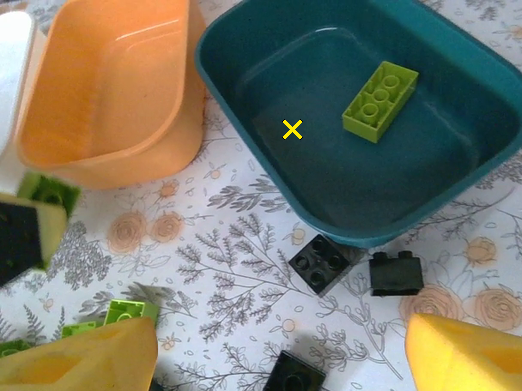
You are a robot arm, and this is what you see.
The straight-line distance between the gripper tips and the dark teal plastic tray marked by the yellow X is twenty-four centimetres.
